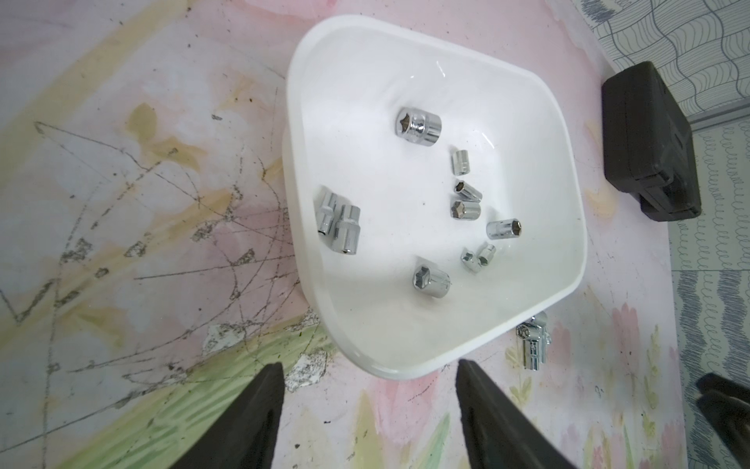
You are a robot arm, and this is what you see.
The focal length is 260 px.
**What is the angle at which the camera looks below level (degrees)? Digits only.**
59

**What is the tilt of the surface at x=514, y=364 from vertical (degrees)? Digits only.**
90

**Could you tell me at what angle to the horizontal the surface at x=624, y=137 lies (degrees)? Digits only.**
90

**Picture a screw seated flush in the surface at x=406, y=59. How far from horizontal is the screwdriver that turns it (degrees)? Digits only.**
4

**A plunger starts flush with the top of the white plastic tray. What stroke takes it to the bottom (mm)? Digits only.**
61

